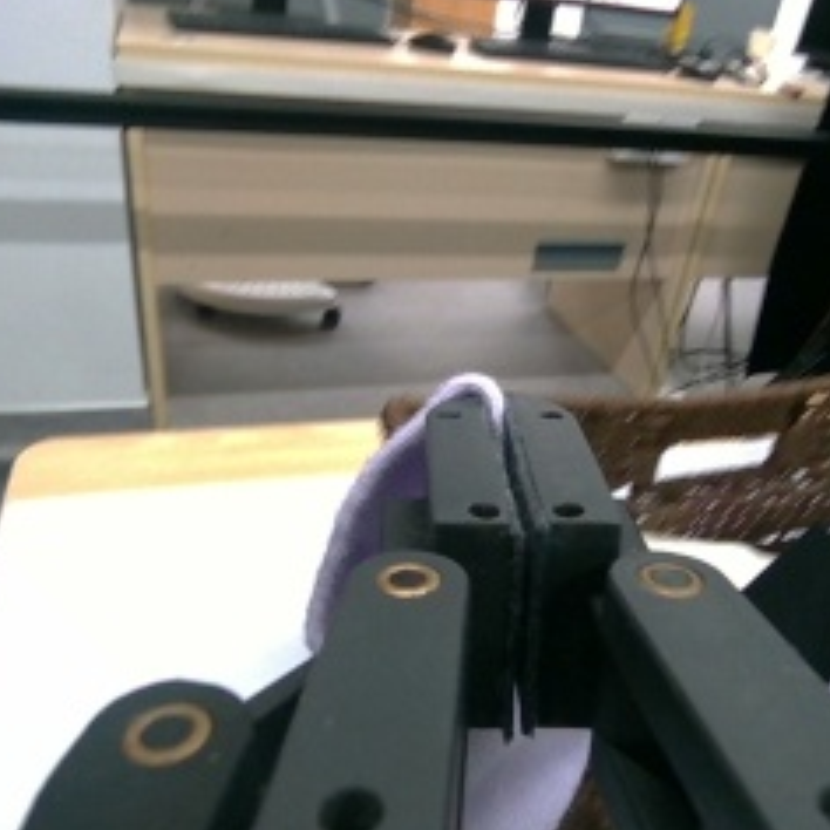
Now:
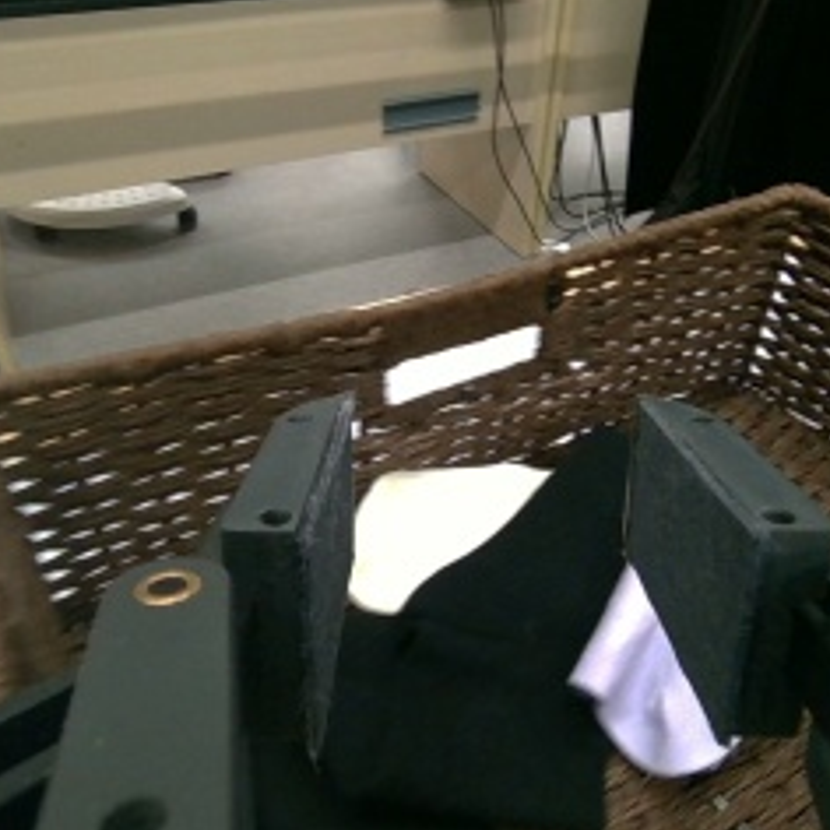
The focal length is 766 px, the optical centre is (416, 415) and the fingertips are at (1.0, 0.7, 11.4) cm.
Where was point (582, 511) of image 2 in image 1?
[807, 591]
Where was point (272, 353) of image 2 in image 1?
[592, 418]
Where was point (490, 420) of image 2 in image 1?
[724, 507]
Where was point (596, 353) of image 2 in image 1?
[814, 469]
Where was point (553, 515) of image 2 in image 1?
[780, 592]
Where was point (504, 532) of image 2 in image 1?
[749, 594]
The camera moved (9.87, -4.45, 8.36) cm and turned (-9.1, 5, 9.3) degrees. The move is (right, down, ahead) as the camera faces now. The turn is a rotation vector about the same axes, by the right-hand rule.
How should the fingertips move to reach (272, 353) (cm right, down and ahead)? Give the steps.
Match in image 1: (592, 418)
Lens distortion: small
Without the rotation = (592, 418) rotated by (9.1, -5, -9.3) degrees = (513, 274)
Shift in x = 513 - 272 = 241 px
Pixels from centre = 513 - 416 = 97 px
Depth = (focal length * move right - pixels from centre * move ahead) / shift = (766 * 9.87 - 97 * 8.36) / 241 = (7560.42 - 810.92) / 241 = 6749.5 / 241 = 28.0 cm
Right of the camera = (x - centre x) * depth / focal length = (272 - 416) * 28.0 / 766 = -5.3 cm
Down from the camera = (y - centre y) * depth / focal length = (353 - 415) * 28.0 / 766 = -2.3 cm
From the fingertips = (right, down, depth) - fingertips = (-5.3, -2.3, 28.0) - (1.0, 0.7, 11.4) = (-6.3, -3.0, 16.6) cm
Between the fingers? no
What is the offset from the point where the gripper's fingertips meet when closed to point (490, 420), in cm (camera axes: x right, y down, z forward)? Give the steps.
Match in image 1: (724, 507)
Lens distortion: small
Without the rotation = (724, 507) rotated by (9.1, -5, -9.3) degrees = (649, 340)
Shift in x = 649 - 490 = 159 px
Pixels from centre = 649 - 416 = 233 px
Depth = (focal length * move right - pixels from centre * move ahead) / shift = (766 * 9.87 - 233 * 8.36) / 159 = (7560.42 - 1947.88) / 159 = 5612.54 / 159 = 35.3 cm
Right of the camera = (x - centre x) * depth / focal length = (490 - 416) * 35.3 / 766 = 3.4 cm
Down from the camera = (y - centre y) * depth / focal length = (420 - 415) * 35.3 / 766 = 0.2 cm
From the fingertips = (right, down, depth) - fingertips = (3.4, 0.2, 35.3) - (1.0, 0.7, 11.4) = (2.4, -0.5, 23.9) cm
Between the fingers? no
